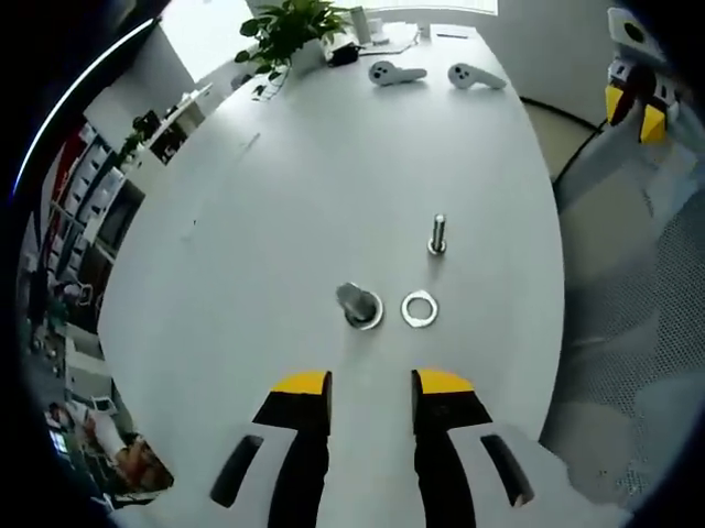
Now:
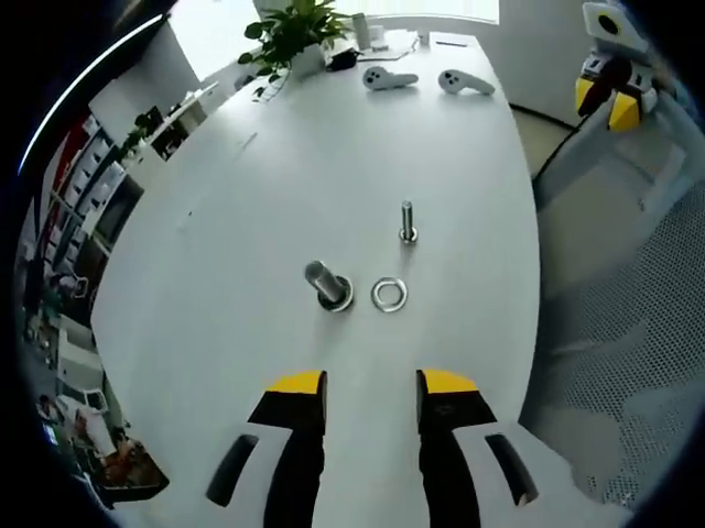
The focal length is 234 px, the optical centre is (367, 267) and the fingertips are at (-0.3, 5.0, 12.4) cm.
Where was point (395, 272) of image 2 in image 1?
[423, 284]
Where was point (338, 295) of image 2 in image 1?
[367, 313]
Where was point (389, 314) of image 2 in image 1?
[420, 329]
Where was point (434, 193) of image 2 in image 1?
[452, 195]
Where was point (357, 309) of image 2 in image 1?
[386, 325]
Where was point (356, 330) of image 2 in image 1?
[386, 345]
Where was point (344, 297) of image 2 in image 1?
[373, 315]
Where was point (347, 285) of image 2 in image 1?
[376, 302]
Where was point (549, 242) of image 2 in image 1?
[571, 244]
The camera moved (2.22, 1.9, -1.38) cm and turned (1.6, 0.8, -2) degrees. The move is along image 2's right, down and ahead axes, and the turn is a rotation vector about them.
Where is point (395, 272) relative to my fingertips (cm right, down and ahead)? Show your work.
Match in image 1: (423, 284)
Lens distortion: small
Without the rotation = (423, 284) rotated by (-1.6, -0.8, 2) degrees = (419, 292)
Disparity in x = 419 − 395 = 24 px
Pixels from centre = 419 − 367 = 52 px
Depth = (focal length × move right − pixels from centre × move ahead) / disparity = (234 × 2.22 − 52 × (-1.38)) / 24 = (519.48 − (-71.76)) / 24 = 591.24 / 24 = 24.6 cm
Right of the camera = (x − centre x) × depth / focal length = (395 − 367) × 24.6 / 234 = 2.9 cm
Down from the camera = (y − centre y) × depth / focal length = (272 − 267) × 24.6 / 234 = 0.5 cm
From the fingertips = (right, down, depth) − fingertips = (2.9, 0.5, 24.6) − (-0.3, 5.0, 12.4) = (3.2, -4.5, 12.2) cm
Between the fingers? no
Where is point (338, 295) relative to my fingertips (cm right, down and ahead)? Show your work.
Match in image 1: (367, 313)
Lens distortion: small
Without the rotation = (367, 313) rotated by (-1.6, -0.8, 2) degrees = (362, 320)
Disparity in y = 320 − 295 = 25 px
Pixels from centre = 320 − 267 = 53 px
Depth = (focal length × move down − pixels from centre × move ahead) / disparity = (234 × 1.9 − 53 × (-1.38)) / 25 = (444.6 − (-73.14)) / 25 = 517.74 / 25 = 20.7 cm
Right of the camera = (x − centre x) × depth / focal length = (338 − 367) × 20.7 / 234 = -2.6 cm
Down from the camera = (y − centre y) × depth / focal length = (295 − 267) × 20.7 / 234 = 2.5 cm
From the fingertips = (right, down, depth) − fingertips = (-2.6, 2.5, 20.7) − (-0.3, 5.0, 12.4) = (-2.3, -2.5, 8.3) cm
Between the fingers? no
